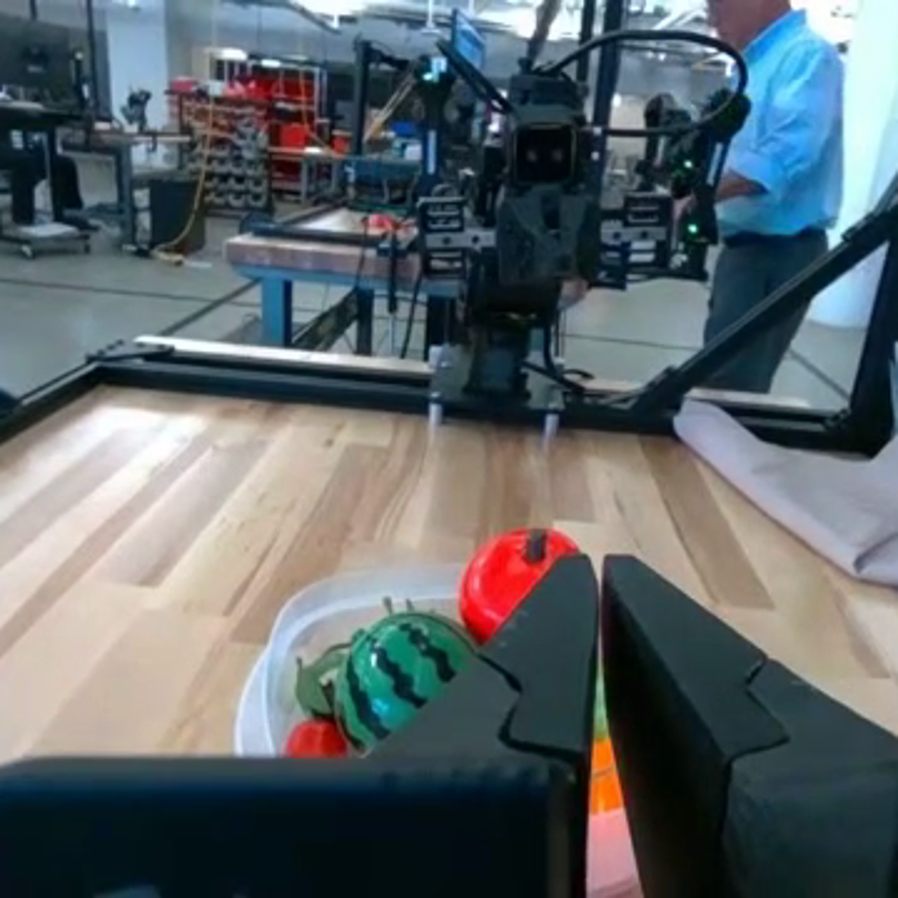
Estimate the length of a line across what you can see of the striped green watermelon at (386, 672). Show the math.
Actual size ≈ 5.4 cm
Endpoints: (337, 719), (445, 619)
Apparent size = √((445 − 337)² + (719 − 619)²) = 147 px
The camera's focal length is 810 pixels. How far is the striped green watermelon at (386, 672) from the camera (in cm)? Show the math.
Distance = focal length × actual size / apparent size = 810 × 5.4 / 147 = 29.8 cm
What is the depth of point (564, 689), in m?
0.068
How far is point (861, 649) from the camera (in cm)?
45.7
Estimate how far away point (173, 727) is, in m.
0.342
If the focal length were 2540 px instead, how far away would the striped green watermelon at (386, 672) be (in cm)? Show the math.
Distance = focal length × actual size / apparent size = 2540 × 5.4 / 147 = 93.3 cm
